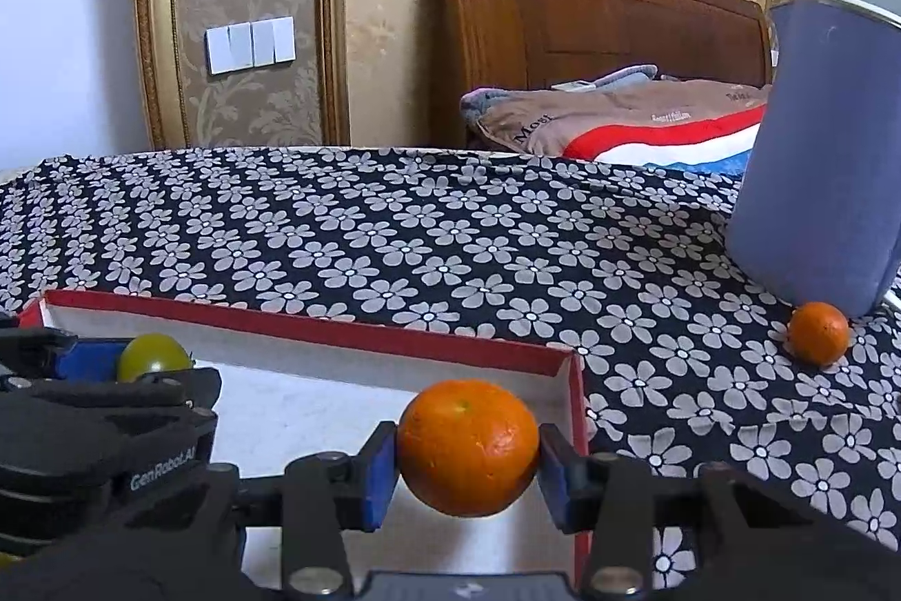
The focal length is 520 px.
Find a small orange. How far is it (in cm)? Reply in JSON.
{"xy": [468, 439], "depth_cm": 12.3}
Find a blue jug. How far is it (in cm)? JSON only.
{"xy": [820, 221], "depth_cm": 30.5}
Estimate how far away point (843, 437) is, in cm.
21.7
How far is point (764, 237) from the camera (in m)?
0.35
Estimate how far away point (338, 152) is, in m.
0.53
